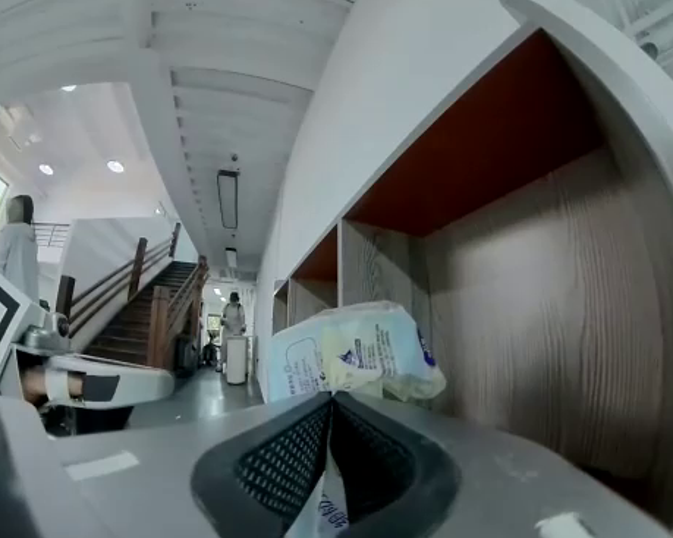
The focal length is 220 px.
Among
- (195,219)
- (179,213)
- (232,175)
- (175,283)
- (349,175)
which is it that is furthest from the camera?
(175,283)

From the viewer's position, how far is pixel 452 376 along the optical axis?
0.745 ft

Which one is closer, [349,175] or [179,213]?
[349,175]

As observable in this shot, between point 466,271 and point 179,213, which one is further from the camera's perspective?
point 179,213

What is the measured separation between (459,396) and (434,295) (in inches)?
5.09

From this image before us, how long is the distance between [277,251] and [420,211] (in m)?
1.72

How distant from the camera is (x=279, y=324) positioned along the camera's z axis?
779mm

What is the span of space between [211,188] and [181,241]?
4.28 m

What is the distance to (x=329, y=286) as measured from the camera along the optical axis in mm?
561

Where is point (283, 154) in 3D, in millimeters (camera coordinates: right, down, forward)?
(-533, -1166, 2107)

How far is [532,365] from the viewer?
0.15m

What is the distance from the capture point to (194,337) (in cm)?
341.1

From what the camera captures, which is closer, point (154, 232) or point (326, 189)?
point (326, 189)

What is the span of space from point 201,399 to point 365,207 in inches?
115.61

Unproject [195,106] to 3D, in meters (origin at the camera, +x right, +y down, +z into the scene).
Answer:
(-1.175, -1.388, 1.467)

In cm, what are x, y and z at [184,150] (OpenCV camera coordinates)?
(-155.2, -123.8, 188.5)

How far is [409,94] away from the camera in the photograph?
14.08 inches

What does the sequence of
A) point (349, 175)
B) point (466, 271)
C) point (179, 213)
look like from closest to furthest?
point (466, 271)
point (349, 175)
point (179, 213)

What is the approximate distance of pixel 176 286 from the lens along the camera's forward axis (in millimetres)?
4223

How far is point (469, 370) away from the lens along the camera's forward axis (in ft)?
0.68

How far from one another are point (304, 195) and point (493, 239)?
1042mm

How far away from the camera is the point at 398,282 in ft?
0.88

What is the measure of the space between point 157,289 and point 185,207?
1189 mm
